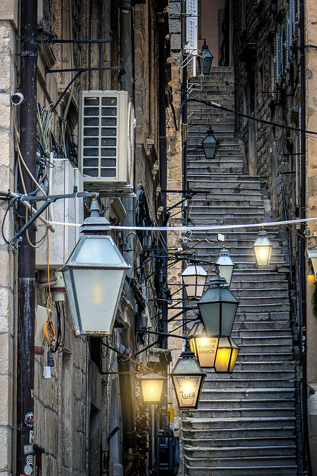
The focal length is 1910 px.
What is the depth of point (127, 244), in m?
17.948
